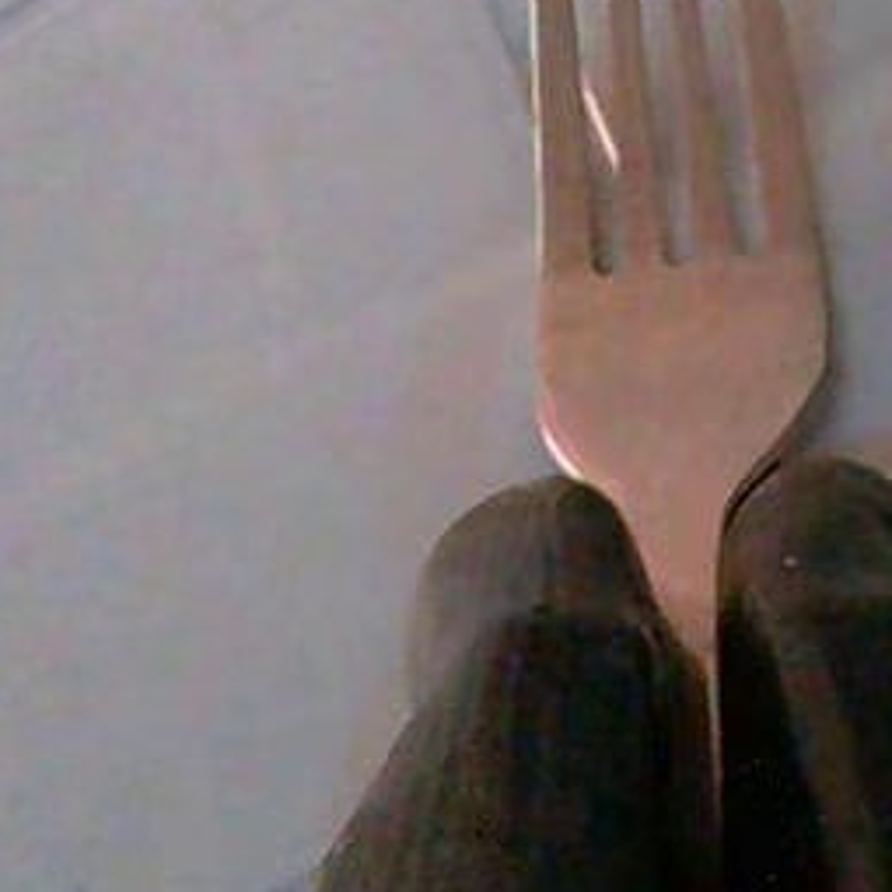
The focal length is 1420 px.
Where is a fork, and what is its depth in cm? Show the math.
Location: (683, 348)
Edge pixels: (541, 295), (824, 289)
Apparent size = sqrt((824 - 541)^2 + (295 - 289)^2) = 283 px
Actual size ≈ 2.3 cm
Depth = focal length * actual size / apparent size = 1420 * 2.3 / 283 = 11.5 cm
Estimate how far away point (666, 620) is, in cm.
9.8
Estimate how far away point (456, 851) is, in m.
0.065
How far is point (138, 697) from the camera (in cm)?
11.0
